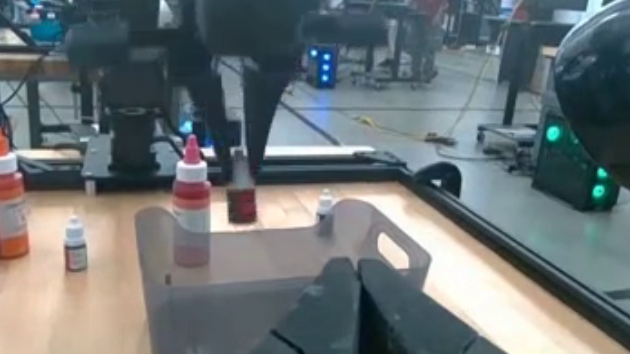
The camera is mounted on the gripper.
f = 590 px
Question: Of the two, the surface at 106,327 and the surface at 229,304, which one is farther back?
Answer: the surface at 106,327

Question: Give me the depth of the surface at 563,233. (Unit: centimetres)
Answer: 287.0 cm

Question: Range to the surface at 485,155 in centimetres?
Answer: 412.5 cm

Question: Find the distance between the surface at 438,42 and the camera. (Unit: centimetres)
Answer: 455.7 cm

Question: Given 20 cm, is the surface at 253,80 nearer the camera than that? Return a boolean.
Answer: false

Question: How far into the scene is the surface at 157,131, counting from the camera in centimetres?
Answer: 75.9 cm

